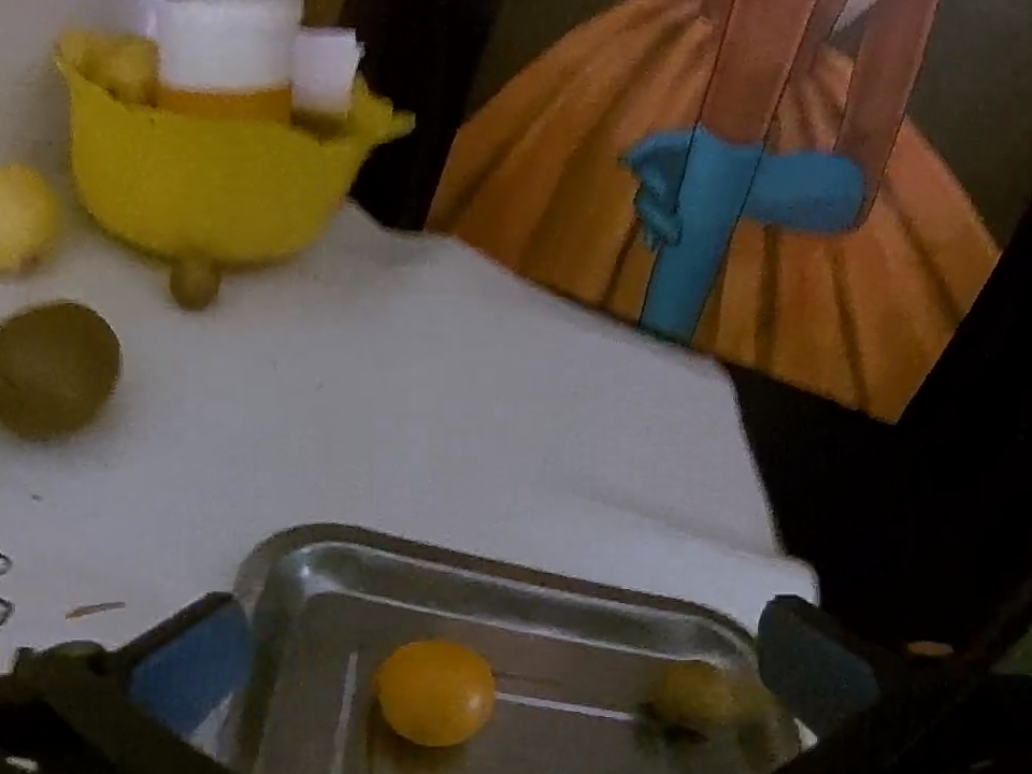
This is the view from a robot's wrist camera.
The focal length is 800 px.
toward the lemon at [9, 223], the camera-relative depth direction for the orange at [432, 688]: farther
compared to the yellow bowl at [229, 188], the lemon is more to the left in this shot.
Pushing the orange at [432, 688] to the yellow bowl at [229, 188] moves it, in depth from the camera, farther
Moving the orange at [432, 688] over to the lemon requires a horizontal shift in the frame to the left.
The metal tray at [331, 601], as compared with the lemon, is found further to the right in the image.
